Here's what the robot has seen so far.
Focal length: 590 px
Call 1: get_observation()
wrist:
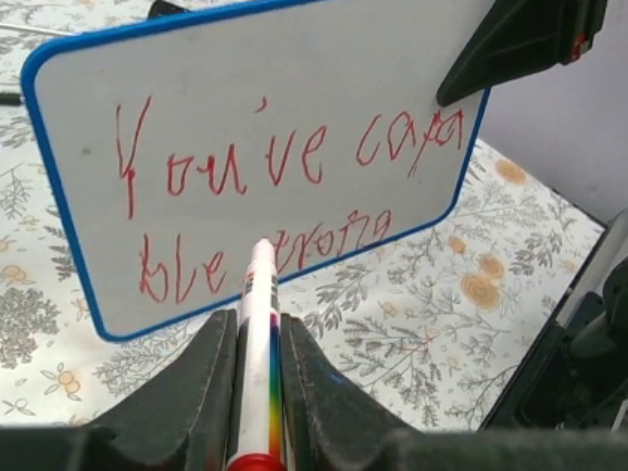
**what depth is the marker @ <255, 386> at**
Around 0.111 m.

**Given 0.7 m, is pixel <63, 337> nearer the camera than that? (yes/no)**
Yes.

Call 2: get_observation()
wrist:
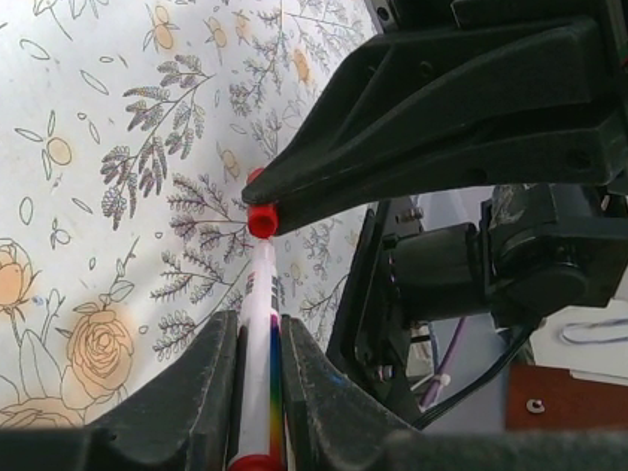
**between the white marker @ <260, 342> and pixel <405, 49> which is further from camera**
Pixel <405, 49>.

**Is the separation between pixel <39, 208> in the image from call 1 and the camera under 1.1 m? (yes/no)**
Yes.

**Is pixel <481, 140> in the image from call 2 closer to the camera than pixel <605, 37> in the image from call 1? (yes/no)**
Yes.

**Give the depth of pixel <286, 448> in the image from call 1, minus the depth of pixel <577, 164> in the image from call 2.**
-0.093 m.

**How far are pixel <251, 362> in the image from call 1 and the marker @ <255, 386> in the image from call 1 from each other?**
Around 0.010 m.

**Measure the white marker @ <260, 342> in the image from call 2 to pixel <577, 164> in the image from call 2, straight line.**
Around 0.118 m.

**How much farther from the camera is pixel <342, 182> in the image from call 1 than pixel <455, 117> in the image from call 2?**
0.209 m.

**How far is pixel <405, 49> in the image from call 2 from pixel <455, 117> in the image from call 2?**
Around 0.034 m.

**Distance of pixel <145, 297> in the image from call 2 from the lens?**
Around 0.200 m.

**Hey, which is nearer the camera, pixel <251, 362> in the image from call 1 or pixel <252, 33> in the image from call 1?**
Pixel <251, 362> in the image from call 1.

